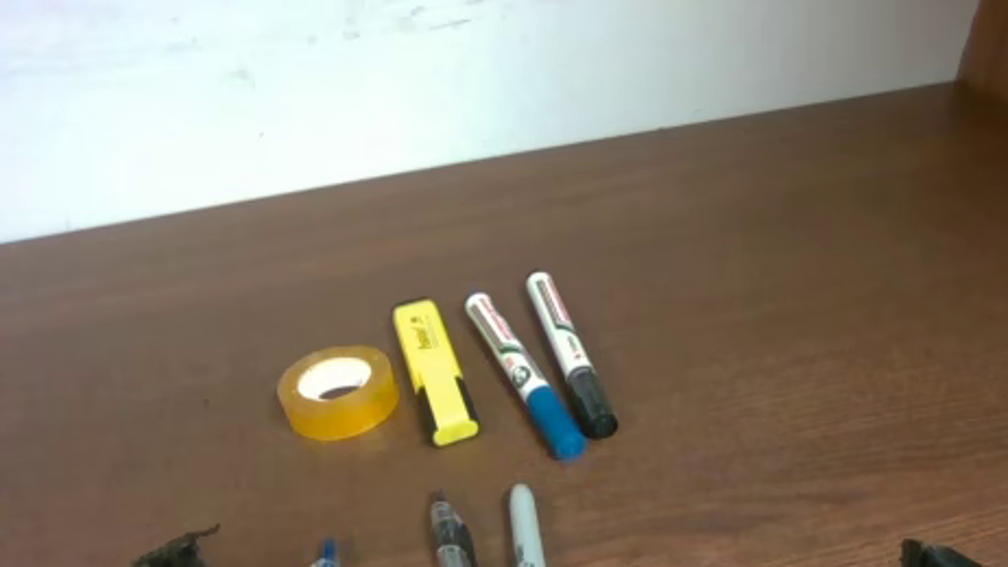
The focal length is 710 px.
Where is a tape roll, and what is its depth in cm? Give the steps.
Pixel: (339, 367)
Opposite edges: (281, 407), (393, 379)
Size in the image = √((393 − 281)² + (407 − 379)²) = 115 px
True size ≈ 5.7 cm
Distance = focal length × true size / size in the image = 710 × 5.7 / 115 = 35.2 cm
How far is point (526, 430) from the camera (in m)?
0.345
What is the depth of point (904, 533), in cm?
28.2
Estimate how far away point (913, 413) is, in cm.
33.5
